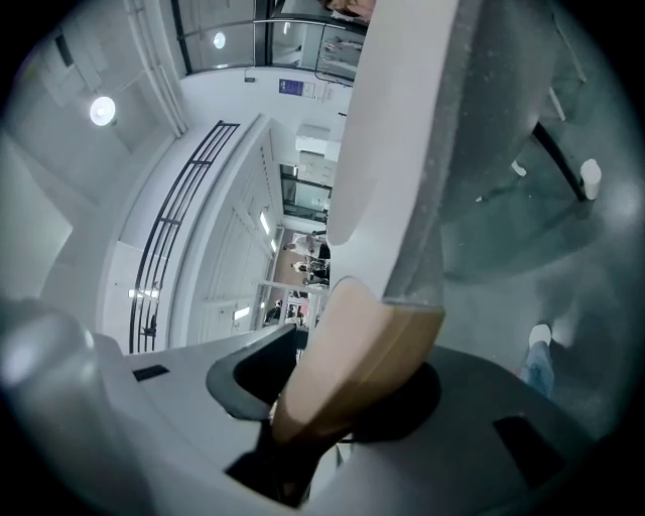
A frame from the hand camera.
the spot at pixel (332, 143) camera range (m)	2.3
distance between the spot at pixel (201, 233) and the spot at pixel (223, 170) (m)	1.0
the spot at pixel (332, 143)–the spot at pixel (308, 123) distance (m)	0.7
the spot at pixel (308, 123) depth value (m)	2.3
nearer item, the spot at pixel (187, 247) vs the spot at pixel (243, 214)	spot at pixel (187, 247)
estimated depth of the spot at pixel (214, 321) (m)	2.3
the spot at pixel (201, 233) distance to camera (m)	1.7
